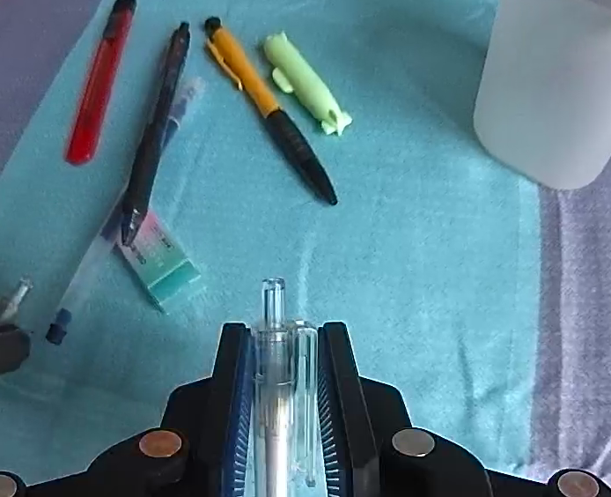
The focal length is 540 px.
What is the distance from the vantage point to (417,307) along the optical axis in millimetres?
194

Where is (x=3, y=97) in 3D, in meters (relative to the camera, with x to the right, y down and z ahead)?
(-0.169, -0.081, 0.260)

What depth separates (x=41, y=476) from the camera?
17.0 cm

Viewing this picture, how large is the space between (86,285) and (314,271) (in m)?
0.09

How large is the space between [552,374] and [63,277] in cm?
19.3

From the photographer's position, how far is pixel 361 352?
188 mm

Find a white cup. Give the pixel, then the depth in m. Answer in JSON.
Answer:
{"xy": [574, 47], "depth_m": 0.150}

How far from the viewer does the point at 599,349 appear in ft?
0.59

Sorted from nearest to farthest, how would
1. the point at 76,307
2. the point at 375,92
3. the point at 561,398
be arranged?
1. the point at 561,398
2. the point at 76,307
3. the point at 375,92

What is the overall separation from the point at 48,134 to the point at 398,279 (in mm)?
181

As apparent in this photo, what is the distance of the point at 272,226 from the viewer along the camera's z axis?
0.21 metres

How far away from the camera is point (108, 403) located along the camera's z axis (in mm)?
183

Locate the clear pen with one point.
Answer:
(275, 470)

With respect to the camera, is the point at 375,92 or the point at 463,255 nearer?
the point at 463,255

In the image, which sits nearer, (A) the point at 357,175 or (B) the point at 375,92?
(A) the point at 357,175

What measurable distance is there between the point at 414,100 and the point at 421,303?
9.8 centimetres

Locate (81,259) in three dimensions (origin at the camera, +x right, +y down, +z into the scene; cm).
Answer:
(-9.2, 0.6, 21.2)

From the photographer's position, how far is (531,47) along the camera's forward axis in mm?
164

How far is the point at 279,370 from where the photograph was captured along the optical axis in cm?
12.2
